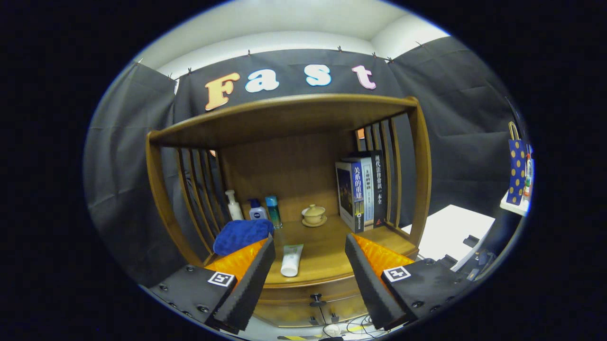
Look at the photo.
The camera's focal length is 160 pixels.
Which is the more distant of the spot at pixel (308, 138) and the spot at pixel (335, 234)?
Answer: The spot at pixel (308, 138).
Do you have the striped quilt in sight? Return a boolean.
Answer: False
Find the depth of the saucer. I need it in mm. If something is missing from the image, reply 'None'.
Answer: Approx. 557 millimetres.
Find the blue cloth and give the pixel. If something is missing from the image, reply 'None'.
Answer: (241, 234)
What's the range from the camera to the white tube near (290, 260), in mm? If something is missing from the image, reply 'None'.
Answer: Approx. 330 millimetres.
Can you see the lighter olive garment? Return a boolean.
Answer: False
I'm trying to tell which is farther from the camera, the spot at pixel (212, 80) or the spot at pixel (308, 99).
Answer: The spot at pixel (212, 80).
